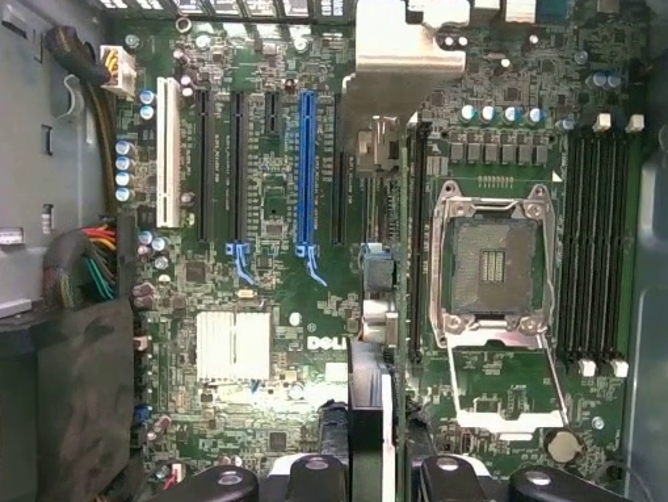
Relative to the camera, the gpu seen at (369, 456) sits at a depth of 12.9 cm.
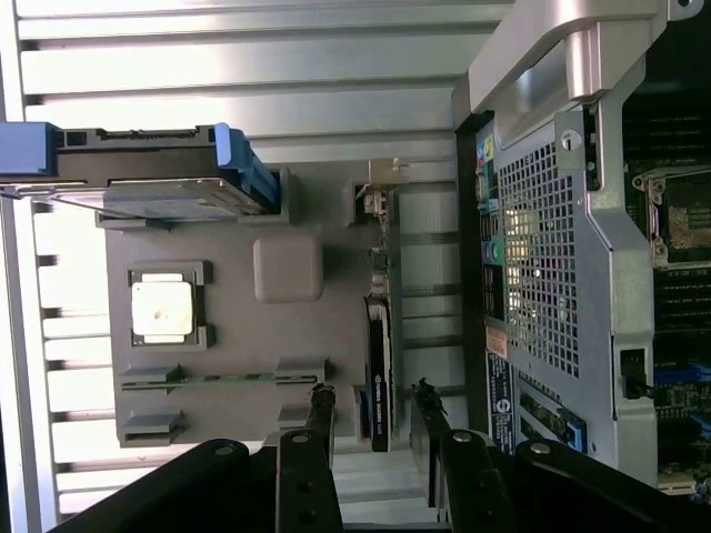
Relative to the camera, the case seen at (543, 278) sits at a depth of 22.6 cm.
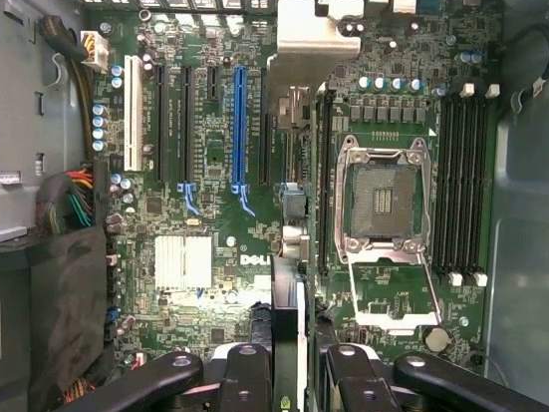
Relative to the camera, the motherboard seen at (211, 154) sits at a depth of 30.8 cm.
